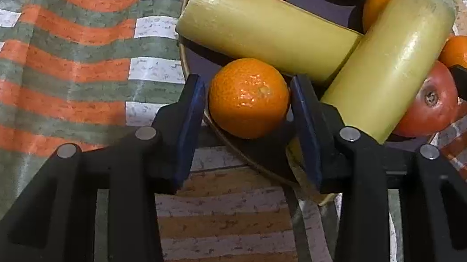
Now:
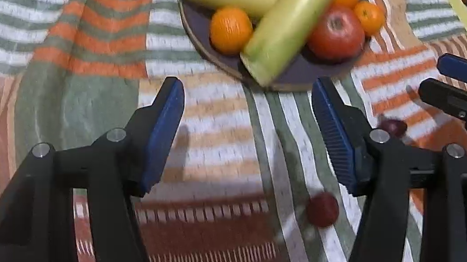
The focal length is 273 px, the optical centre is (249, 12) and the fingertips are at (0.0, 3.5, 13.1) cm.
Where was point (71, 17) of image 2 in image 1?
[9, 67]
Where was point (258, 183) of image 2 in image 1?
out of view
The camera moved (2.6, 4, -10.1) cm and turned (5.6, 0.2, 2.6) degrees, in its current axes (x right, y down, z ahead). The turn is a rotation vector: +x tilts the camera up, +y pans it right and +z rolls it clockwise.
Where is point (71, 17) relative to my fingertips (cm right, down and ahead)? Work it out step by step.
In image 1: (9, 67)
Lens distortion: too large to triangulate
Estimated depth ≈ 20.0 cm
Right of the camera ≈ -15.3 cm
Down from the camera ≈ 0.4 cm
From the fingertips = (right, down, depth) - fingertips = (-15.3, 0.4, 20.0) - (0.0, 3.5, 13.1) = (-15.3, -3.1, 6.9) cm
If I closed now, would that point be between the fingertips? no
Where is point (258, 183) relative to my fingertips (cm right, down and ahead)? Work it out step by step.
In image 1: out of view, so can't triangulate
Estimated depth ≈ 15.9 cm
Right of the camera ≈ 0.6 cm
Down from the camera ≈ 11.6 cm
From the fingertips = (right, down, depth) - fingertips = (0.6, 11.6, 15.9) - (0.0, 3.5, 13.1) = (0.6, 8.1, 2.8) cm
If I closed now, would that point be between the fingertips? no
